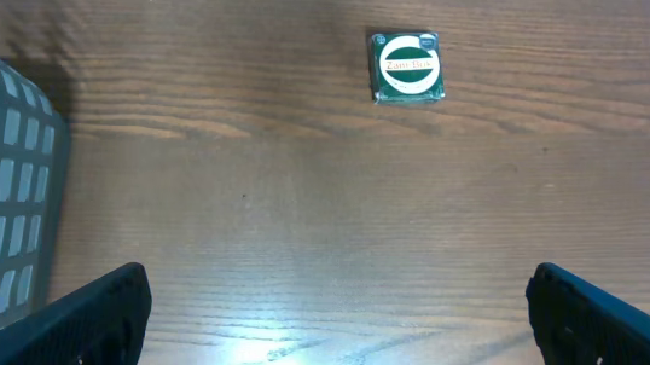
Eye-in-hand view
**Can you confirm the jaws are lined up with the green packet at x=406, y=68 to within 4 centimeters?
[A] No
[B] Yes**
[A] No

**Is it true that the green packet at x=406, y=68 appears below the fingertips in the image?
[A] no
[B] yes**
[A] no

